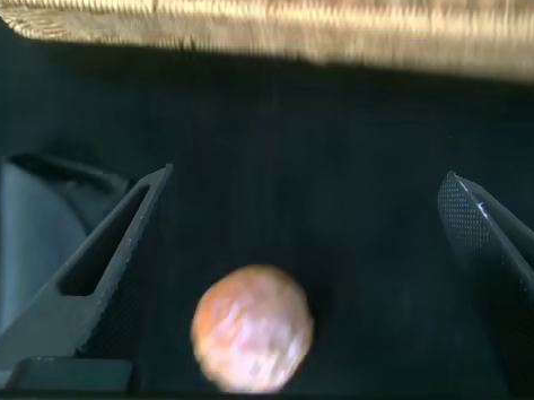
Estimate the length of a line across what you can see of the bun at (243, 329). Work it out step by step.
True size ≈ 7.6 cm
Edge pixels: (191, 329), (313, 329)
Apparent size = 313 - 191 = 122 px
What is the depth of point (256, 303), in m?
0.214
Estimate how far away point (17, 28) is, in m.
0.225
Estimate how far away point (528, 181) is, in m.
0.226
